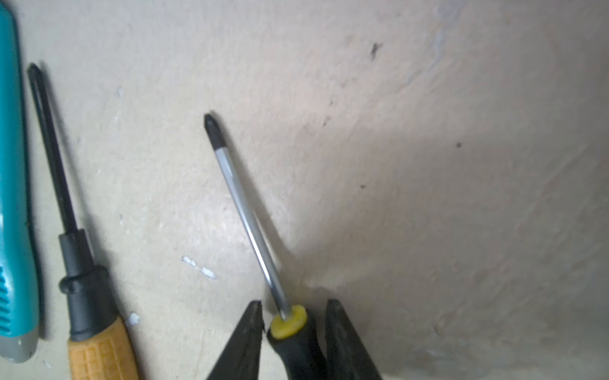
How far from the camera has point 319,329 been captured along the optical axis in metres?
0.10

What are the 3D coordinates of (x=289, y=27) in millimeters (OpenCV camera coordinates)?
(-5, -48, 77)

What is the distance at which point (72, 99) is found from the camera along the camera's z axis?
97 mm

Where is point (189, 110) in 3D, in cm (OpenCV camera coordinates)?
(-4.2, -2.8, 8.9)

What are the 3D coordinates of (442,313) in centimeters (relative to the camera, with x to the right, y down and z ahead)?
(4.8, 4.0, 9.2)

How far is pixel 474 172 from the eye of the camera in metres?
0.08

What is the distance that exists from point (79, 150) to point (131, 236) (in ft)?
0.13

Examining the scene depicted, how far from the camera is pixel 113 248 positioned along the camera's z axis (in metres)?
0.11

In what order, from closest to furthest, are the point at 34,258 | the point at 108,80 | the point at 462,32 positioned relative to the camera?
the point at 462,32, the point at 108,80, the point at 34,258

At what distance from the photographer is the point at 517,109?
0.07 m

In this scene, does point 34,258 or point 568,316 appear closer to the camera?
point 568,316

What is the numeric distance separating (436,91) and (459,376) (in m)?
0.09

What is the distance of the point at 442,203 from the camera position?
0.08m

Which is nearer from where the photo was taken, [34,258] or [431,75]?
[431,75]

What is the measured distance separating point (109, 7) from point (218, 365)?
0.12 meters

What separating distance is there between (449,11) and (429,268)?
0.07m

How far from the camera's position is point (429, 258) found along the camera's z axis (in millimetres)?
88

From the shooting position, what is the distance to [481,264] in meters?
0.09

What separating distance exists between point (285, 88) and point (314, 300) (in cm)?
7.4

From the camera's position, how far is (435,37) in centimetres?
7.1

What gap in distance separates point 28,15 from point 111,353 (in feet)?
0.44

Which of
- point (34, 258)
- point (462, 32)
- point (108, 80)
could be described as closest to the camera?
point (462, 32)
